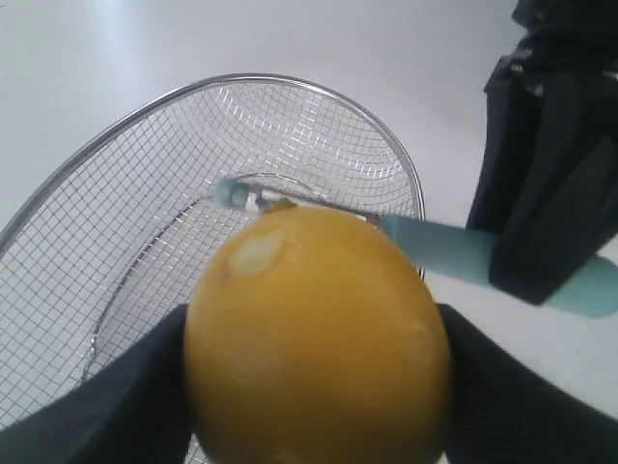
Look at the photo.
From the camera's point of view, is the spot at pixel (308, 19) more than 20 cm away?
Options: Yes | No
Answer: Yes
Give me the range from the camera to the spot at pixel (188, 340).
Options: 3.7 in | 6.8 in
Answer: 3.7 in
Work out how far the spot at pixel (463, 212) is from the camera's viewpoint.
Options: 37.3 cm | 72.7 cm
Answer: 37.3 cm
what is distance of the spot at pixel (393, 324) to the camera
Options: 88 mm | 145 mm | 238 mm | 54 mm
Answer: 88 mm
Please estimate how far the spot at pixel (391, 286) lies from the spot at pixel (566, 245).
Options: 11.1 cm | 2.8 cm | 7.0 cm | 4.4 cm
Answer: 7.0 cm
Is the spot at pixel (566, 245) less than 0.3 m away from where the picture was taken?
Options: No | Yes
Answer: Yes
